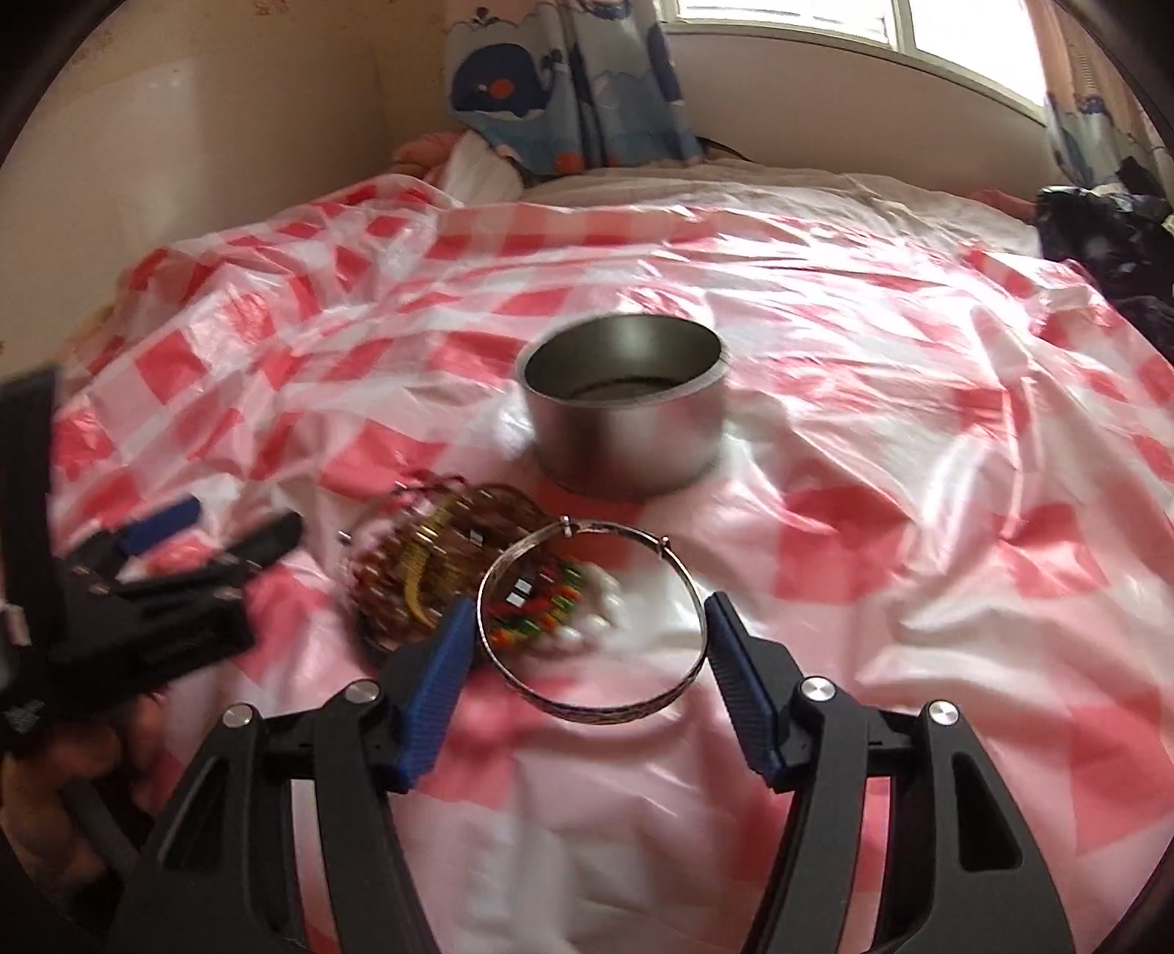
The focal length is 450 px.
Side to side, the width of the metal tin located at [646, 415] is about 8 cm.
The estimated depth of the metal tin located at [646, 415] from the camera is 17 cm.
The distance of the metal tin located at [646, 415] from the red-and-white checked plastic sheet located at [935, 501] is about 14 cm.
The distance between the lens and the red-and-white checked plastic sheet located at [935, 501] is 16 cm.
